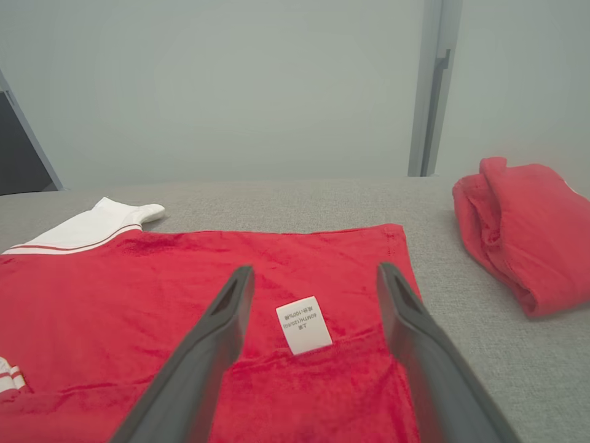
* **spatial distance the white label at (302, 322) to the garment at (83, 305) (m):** 0.191
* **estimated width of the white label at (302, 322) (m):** 0.025
